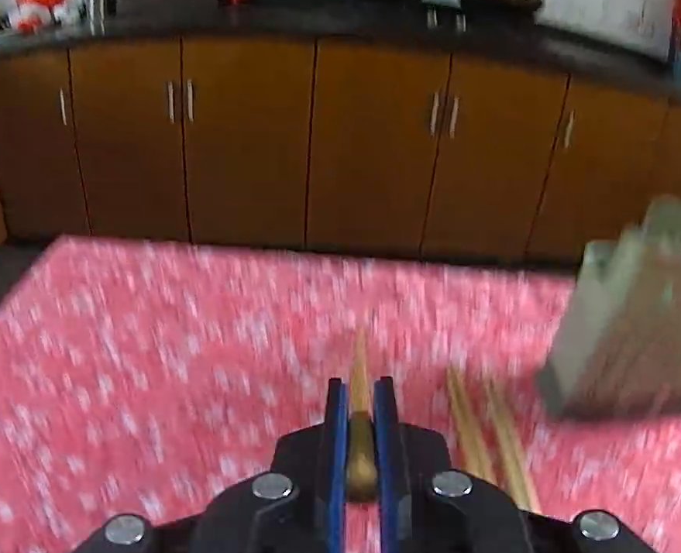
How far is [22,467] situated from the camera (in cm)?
22.1

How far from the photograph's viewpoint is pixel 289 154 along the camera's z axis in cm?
137.8

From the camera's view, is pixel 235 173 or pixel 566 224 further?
pixel 566 224

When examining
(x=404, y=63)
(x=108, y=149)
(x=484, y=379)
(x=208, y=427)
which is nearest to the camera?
(x=208, y=427)

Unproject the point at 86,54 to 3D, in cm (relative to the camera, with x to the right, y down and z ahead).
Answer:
(-76.3, -65.7, 116.1)

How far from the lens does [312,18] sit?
131.4 cm

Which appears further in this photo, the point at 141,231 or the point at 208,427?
the point at 141,231

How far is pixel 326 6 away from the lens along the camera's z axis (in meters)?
1.559

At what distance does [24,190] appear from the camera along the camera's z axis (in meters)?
1.395

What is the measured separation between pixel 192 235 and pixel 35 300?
121.2cm

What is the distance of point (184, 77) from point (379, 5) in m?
0.654

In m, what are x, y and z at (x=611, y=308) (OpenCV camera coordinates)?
(0.152, 0.018, 0.237)

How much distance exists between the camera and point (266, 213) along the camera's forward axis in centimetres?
148.7

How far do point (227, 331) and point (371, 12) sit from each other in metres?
1.388

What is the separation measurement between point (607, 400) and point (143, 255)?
0.399 m

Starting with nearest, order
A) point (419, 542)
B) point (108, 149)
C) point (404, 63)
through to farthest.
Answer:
1. point (419, 542)
2. point (404, 63)
3. point (108, 149)

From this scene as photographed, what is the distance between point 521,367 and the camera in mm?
337

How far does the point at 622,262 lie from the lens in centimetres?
22.6

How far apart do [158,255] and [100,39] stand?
112.6cm

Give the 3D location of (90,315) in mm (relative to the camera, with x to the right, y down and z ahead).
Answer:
(-199, 31, 341)

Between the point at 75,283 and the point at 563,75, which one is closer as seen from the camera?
the point at 75,283

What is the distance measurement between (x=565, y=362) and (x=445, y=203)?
1.240 m

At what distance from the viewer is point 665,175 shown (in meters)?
1.401
